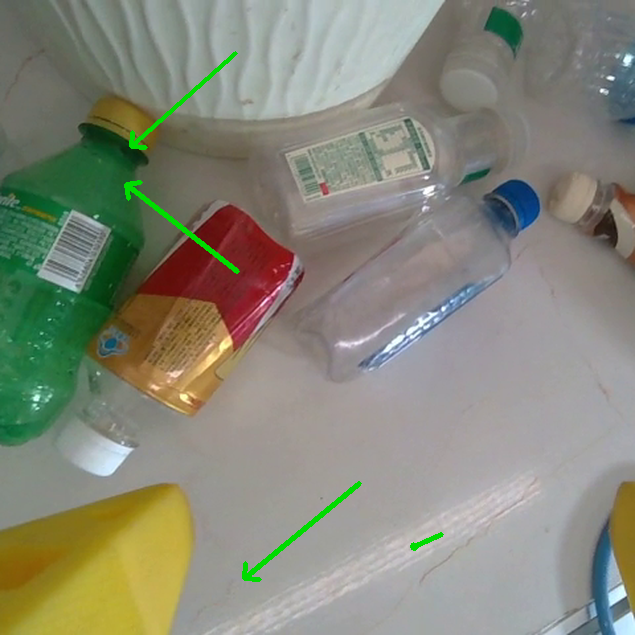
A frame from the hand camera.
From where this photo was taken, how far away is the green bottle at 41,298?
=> about 210 millimeters
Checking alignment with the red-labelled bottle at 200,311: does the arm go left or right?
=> left
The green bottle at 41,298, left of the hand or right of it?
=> left
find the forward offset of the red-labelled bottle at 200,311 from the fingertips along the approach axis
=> about 134 millimeters
